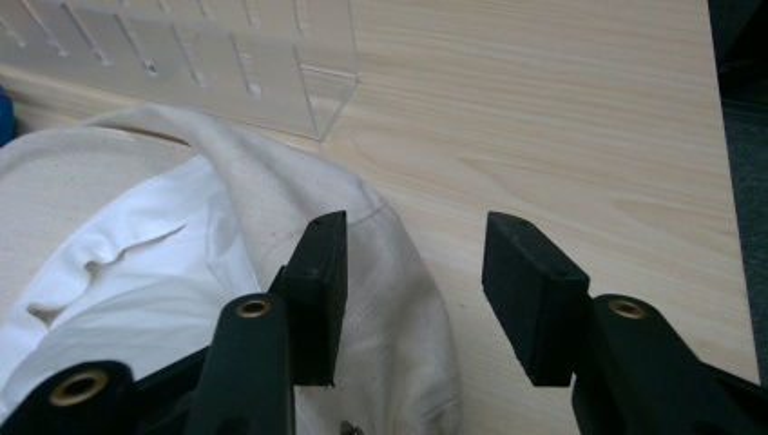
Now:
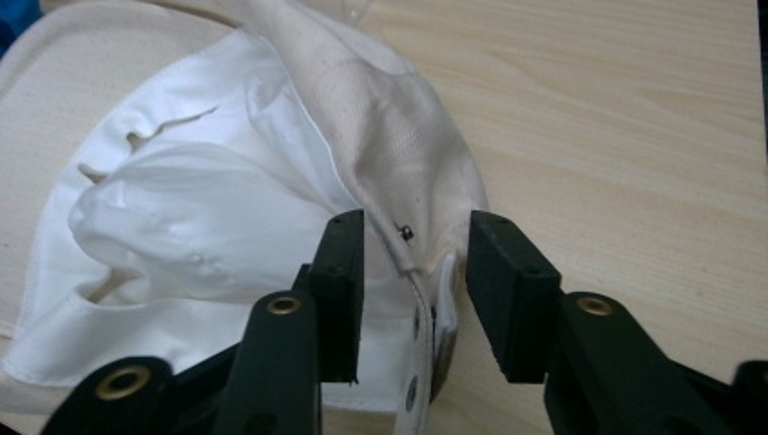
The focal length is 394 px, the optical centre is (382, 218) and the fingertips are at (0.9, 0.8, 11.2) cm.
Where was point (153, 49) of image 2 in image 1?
[119, 171]
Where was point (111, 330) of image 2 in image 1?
out of view
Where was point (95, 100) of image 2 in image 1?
[56, 223]
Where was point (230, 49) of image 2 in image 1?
[197, 170]
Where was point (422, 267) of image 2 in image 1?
out of view
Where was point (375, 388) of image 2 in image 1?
out of view
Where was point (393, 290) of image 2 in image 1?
out of view
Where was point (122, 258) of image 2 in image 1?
out of view
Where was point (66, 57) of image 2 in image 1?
[28, 181]
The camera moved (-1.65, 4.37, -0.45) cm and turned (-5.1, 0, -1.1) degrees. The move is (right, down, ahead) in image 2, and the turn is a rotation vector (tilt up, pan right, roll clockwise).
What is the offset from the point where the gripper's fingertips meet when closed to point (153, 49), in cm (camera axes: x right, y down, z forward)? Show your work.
Match in image 1: (119, 171)
Lens distortion: small
With the camera's turn undone = (119, 171) rotated by (5.1, 0, 1.1) degrees = (116, 130)
Parallax in y = 130 − 49 = 81 px
Pixels from centre = 130 − 218 = -88 px
Depth = (focal length × move down − pixels from centre × move ahead) ÷ parallax = (394 × 4.37 − (-88) × (-0.45)) ÷ 81 = (1721.78 − 39.6) ÷ 81 = 1682.18 ÷ 81 = 20.8 cm
Right of the camera ≈ -12.3 cm
Down from the camera ≈ -9.0 cm
Offset = (right, down, depth) − fingertips = (-12.3, -9.0, 20.8) − (0.9, 0.8, 11.2) = (-13.2, -9.8, 9.6) cm
Would closing now pinch that exact spot? no
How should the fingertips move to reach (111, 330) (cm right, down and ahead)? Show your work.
Match in image 1: out of view, so can't triangulate
Depth by eye ≈ 12.5 cm
Right of the camera = (x − centre x) × depth ÷ focal length = (111 − 382) × 12.5 ÷ 394 = -8.6 cm
Down from the camera = (y − centre y) × depth ÷ focal length = (330 − 218) × 12.5 ÷ 394 = 3.6 cm
Offset = (right, down, depth) − fingertips = (-8.6, 3.6, 12.5) − (0.9, 0.8, 11.2) = (-9.5, 2.8, 1.3) cm
Would closing now pinch that exact spot? no
